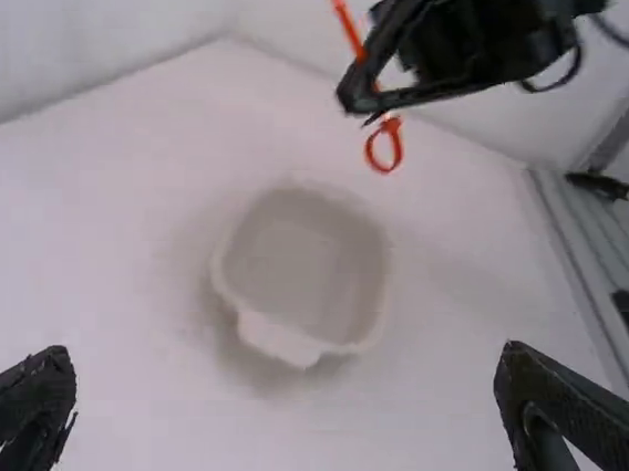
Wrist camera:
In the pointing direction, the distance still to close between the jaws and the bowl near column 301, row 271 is 27cm.
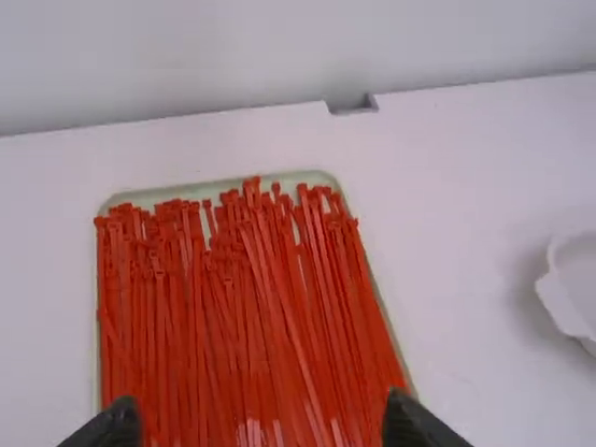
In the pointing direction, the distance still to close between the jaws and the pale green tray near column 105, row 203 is 35cm.
